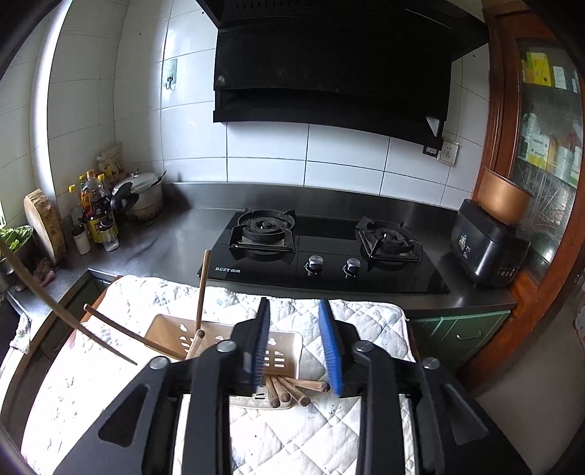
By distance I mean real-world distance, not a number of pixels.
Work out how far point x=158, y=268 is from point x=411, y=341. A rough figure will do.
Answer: 27 inches
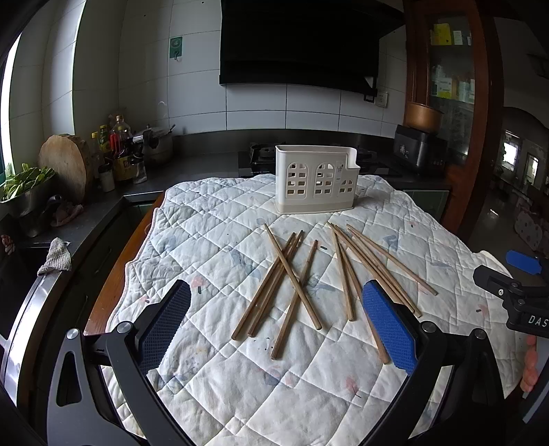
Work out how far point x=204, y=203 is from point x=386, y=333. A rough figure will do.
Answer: 20 inches
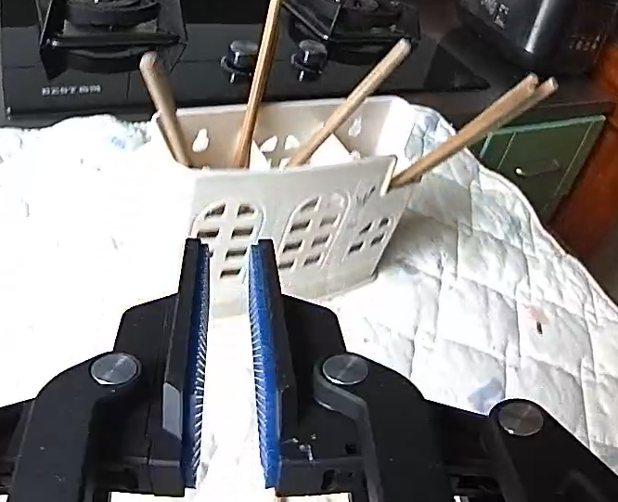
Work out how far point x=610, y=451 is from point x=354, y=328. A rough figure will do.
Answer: 10 inches
